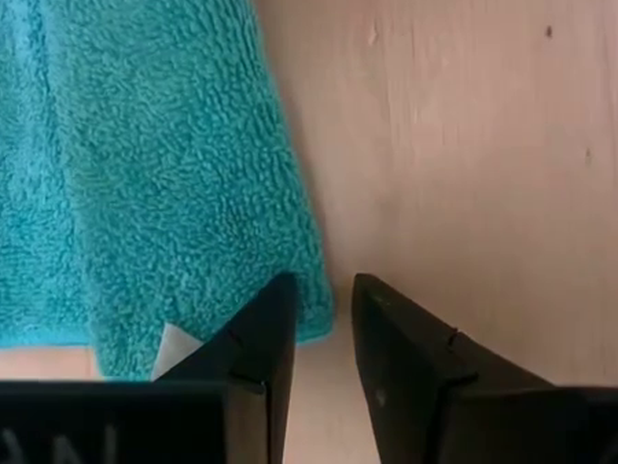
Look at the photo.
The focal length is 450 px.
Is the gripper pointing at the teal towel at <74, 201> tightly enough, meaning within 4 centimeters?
No.
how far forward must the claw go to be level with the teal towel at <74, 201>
Estimated 2.3 centimeters.
